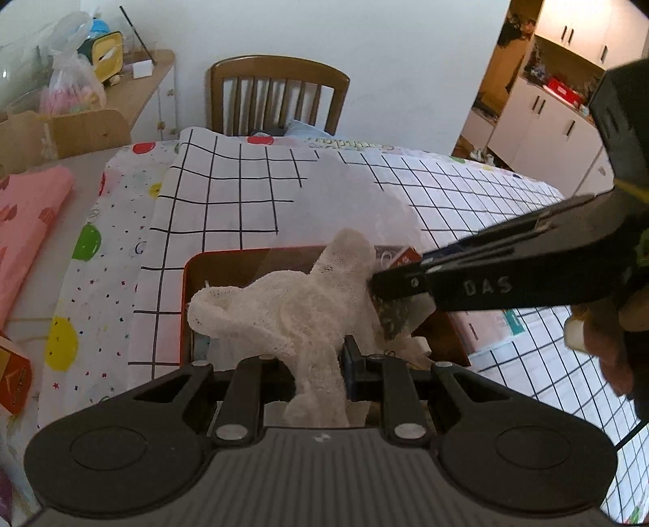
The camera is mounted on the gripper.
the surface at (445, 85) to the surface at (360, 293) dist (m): 1.311
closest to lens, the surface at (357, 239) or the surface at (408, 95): surface at (357, 239)
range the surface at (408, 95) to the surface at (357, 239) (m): 1.194
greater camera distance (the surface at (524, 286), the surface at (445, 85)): surface at (445, 85)
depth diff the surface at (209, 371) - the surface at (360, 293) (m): -0.088
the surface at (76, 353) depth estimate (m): 0.185
